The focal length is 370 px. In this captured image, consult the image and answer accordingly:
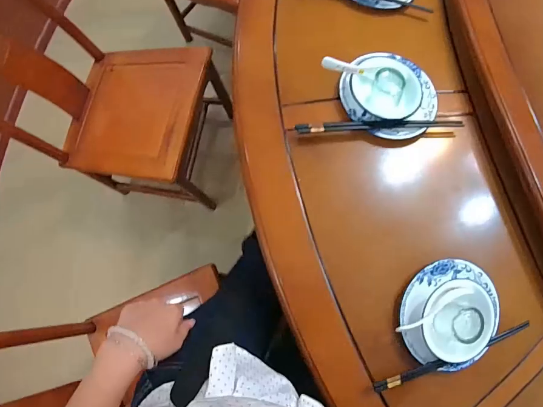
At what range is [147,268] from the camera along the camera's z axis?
1273mm

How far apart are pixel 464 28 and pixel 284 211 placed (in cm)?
46.1

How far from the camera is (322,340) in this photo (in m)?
0.489

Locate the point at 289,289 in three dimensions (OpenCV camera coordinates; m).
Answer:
(0.026, 0.120, 0.511)

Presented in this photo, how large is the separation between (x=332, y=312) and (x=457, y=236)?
1.964 ft

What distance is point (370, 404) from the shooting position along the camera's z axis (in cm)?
47.0

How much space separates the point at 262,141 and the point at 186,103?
0.525 meters

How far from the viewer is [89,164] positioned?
39.74 inches

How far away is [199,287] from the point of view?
2.739 ft

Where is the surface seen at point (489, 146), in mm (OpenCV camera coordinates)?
(361, -106, 538)

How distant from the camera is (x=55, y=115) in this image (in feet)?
4.667

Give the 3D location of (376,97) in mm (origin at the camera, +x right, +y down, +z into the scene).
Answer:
(165, -171, 559)

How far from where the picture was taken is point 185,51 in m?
1.081

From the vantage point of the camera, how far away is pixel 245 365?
411 millimetres

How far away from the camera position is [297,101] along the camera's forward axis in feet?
1.959

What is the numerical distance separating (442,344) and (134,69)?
3.625 ft
